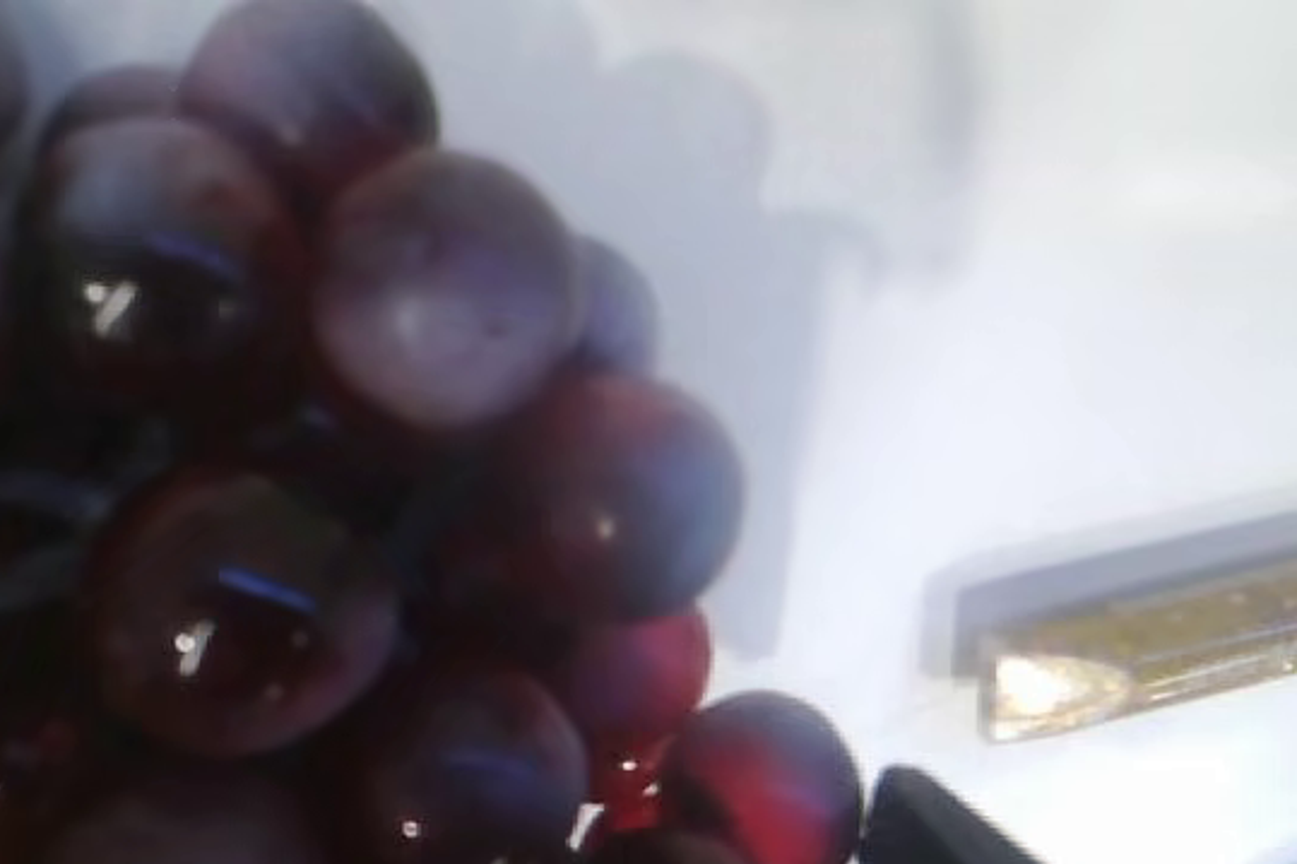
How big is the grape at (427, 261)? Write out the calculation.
Actual size: about 1.7 cm
Opposite edges: (375, 174), (515, 407)
Apparent size = sqrt((515 - 375)^2 + (407 - 174)^2) = 272 px
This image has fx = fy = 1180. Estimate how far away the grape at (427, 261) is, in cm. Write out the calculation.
Depth = focal length * actual size / apparent size = 1180 * 1.7 / 272 = 7.4 cm
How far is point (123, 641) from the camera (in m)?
0.067
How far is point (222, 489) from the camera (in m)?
0.070
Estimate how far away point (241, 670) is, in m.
0.067
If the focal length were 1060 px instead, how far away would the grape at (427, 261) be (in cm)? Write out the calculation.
Depth = focal length * actual size / apparent size = 1060 * 1.7 / 272 = 6.6 cm
